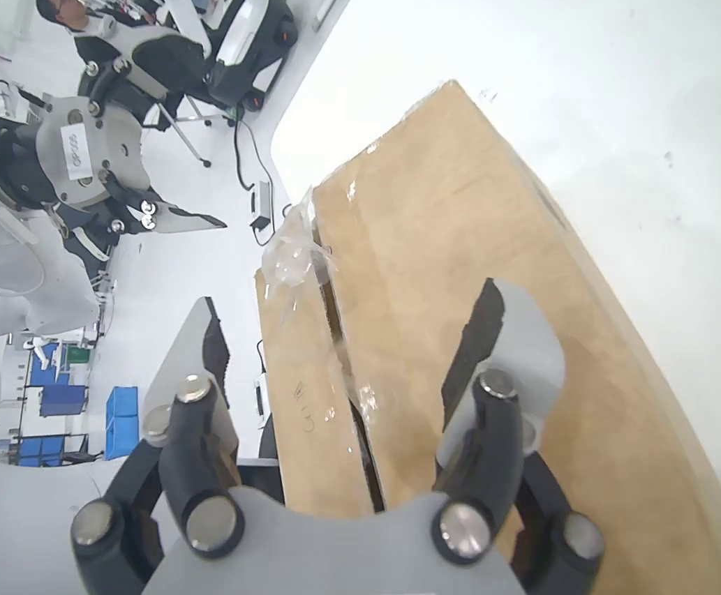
the surface at (x=363, y=252) z-depth ... 20.3 centimetres.
the surface at (x=348, y=255) vs the surface at (x=630, y=213) closest ... The surface at (x=348, y=255).
the surface at (x=297, y=58) distance from lens ... 191.2 centimetres.
